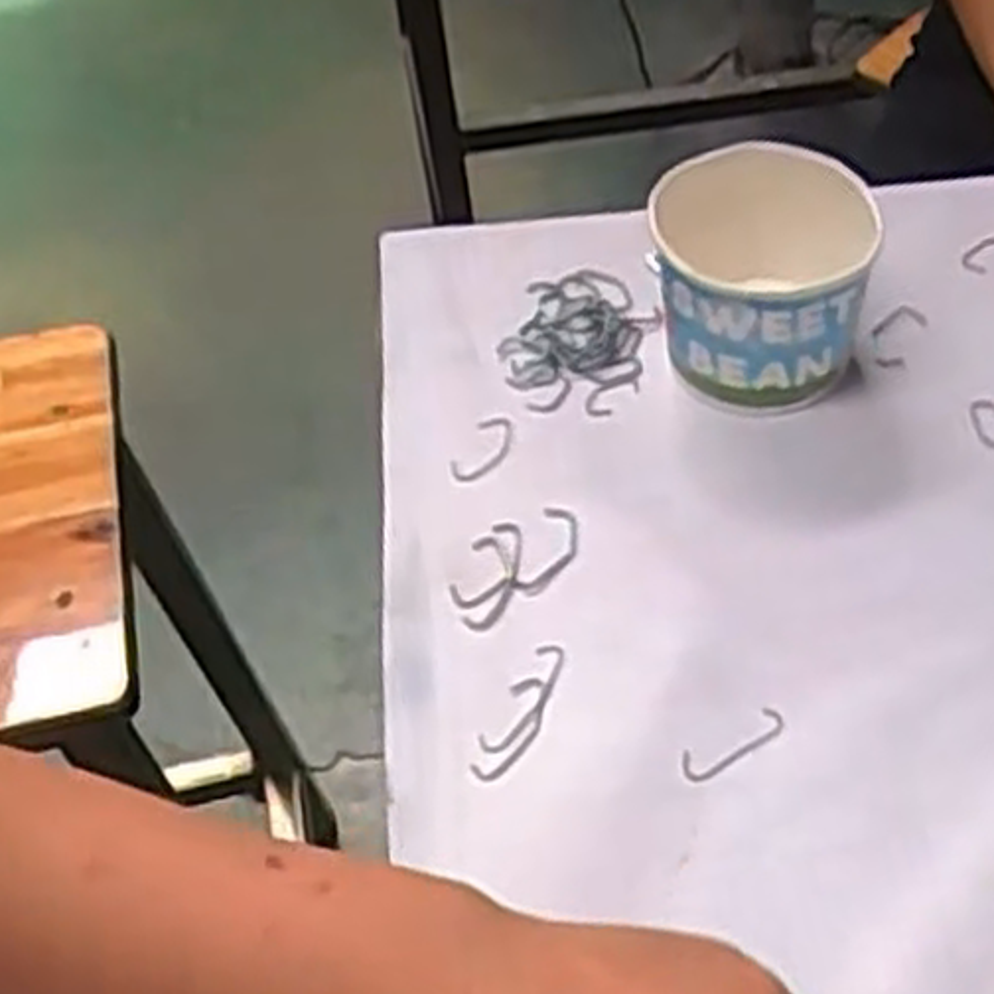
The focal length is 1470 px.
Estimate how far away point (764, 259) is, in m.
0.583
